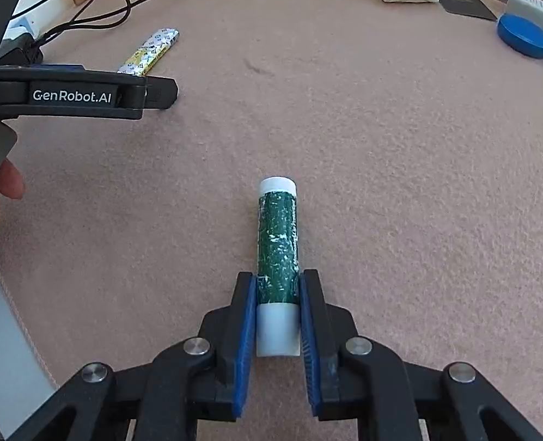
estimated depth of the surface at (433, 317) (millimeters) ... 115
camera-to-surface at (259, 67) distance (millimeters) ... 196
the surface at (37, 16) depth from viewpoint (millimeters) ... 307
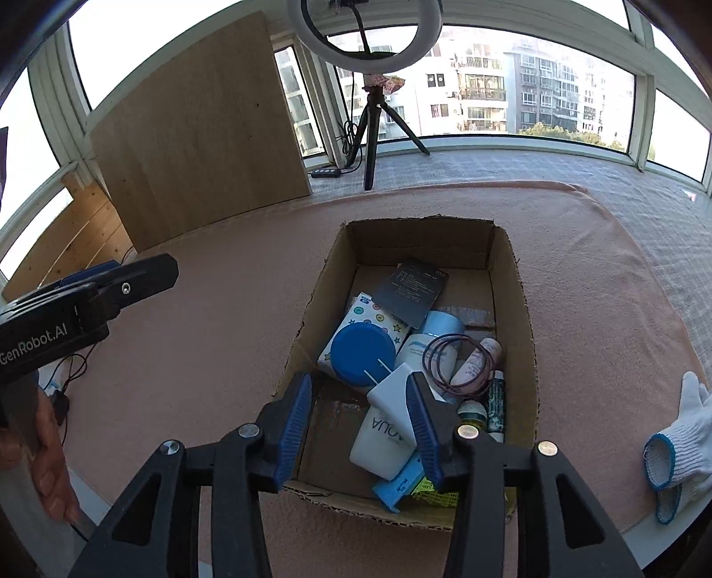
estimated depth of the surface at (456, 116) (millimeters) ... 493
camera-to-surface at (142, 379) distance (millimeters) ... 301
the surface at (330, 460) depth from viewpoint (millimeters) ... 198
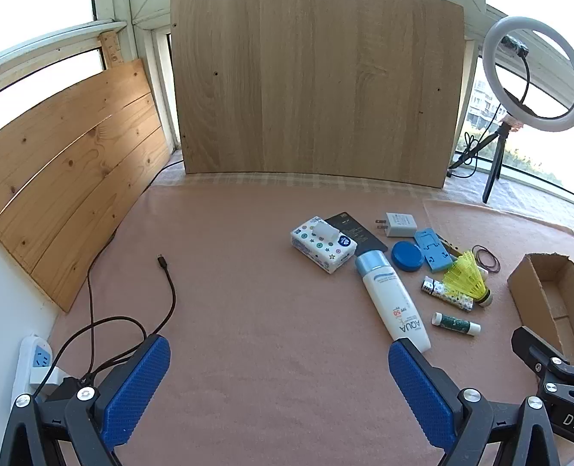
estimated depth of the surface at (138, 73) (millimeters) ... 428
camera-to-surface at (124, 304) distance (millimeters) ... 302
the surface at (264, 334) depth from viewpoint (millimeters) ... 278
